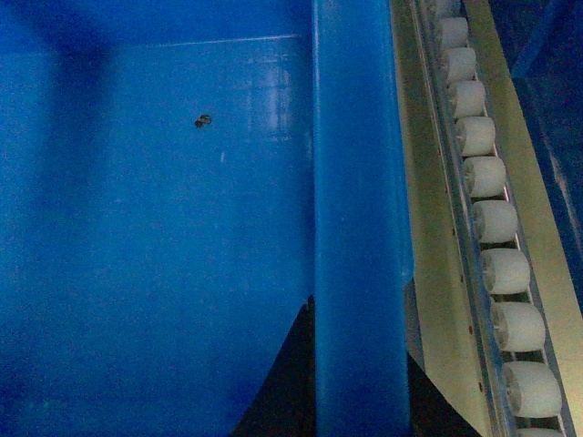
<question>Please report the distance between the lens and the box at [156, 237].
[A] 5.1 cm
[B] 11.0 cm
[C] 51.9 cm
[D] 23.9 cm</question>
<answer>D</answer>
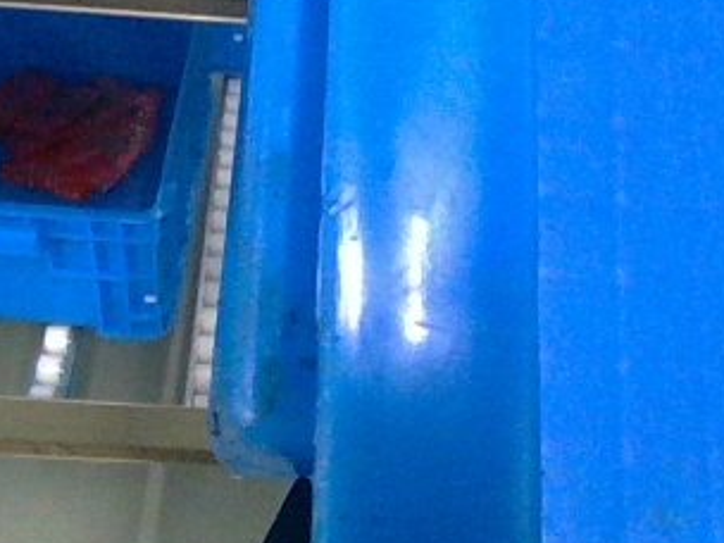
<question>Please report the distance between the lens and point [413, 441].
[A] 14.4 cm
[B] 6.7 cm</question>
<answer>B</answer>
